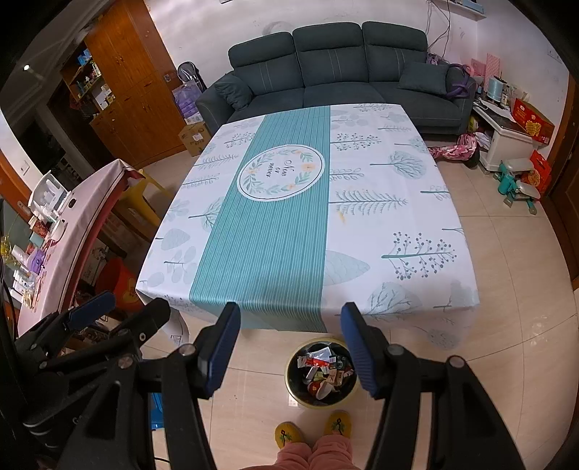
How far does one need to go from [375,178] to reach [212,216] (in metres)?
0.344

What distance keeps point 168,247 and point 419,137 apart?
0.659 meters

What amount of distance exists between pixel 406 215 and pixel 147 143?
2.812 m

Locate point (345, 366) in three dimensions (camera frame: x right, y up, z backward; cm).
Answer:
(19.0, -40.6, -67.9)

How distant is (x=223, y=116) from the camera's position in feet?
4.516

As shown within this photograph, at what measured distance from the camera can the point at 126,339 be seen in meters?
0.087

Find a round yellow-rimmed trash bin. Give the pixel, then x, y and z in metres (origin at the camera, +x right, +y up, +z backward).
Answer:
(318,405), at (0.088, -0.479, -0.554)

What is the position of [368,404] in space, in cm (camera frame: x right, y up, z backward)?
(31.2, -61.9, -68.7)

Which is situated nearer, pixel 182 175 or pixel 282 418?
pixel 282 418

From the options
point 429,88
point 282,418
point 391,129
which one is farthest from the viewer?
point 429,88

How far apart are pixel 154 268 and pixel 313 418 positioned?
80.9 cm

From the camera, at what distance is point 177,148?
83.39 inches

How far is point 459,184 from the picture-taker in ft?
3.563

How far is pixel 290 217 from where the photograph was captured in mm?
395

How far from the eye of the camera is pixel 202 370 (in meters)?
0.073

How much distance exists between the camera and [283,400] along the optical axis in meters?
0.773

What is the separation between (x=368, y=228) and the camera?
345 mm

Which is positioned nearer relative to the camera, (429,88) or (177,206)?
(177,206)

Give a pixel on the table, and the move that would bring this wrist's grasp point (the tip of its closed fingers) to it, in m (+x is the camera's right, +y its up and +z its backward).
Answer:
(261, 253), offset (-0.050, 0.029, -0.240)
